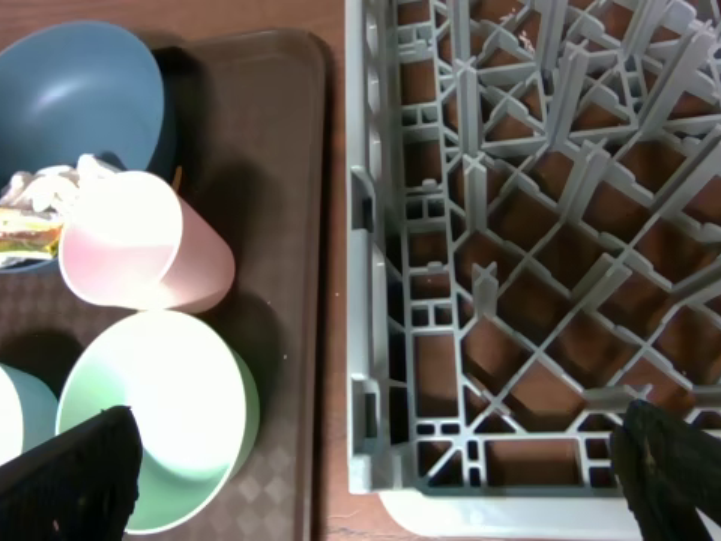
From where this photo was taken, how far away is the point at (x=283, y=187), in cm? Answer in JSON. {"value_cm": 34.8}
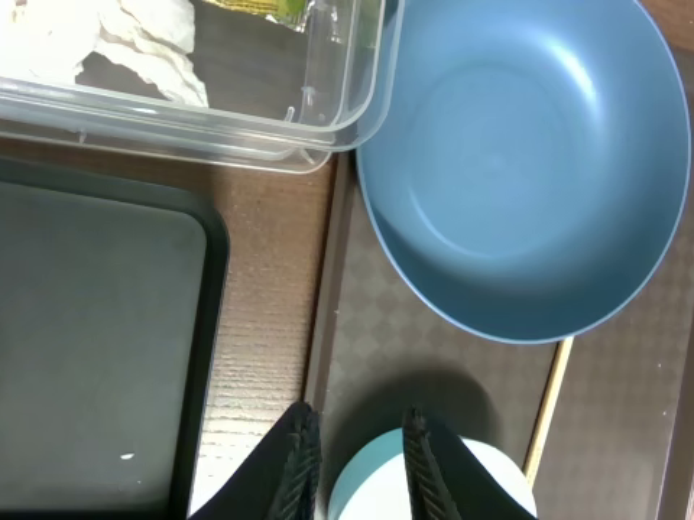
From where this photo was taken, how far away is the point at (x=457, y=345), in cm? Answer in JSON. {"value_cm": 28.8}
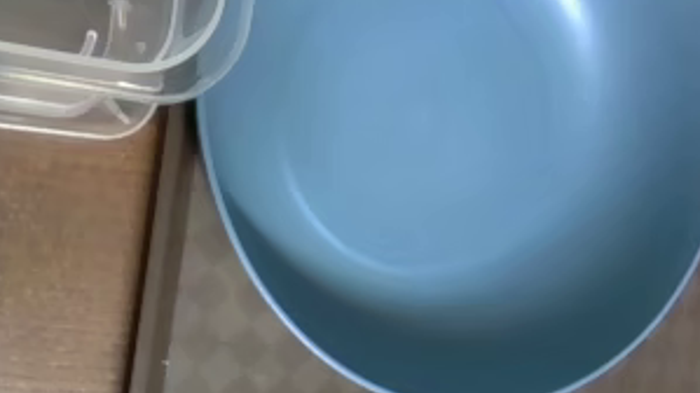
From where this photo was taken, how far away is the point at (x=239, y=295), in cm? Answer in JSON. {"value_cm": 26.7}
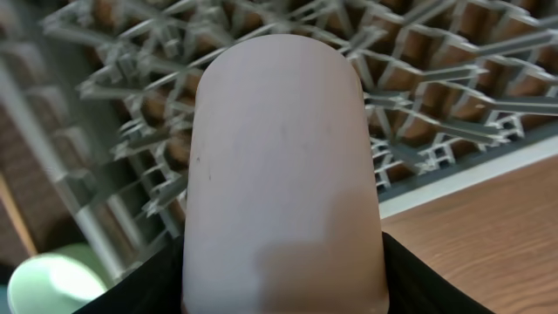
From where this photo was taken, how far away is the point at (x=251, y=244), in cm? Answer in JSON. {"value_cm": 7.1}
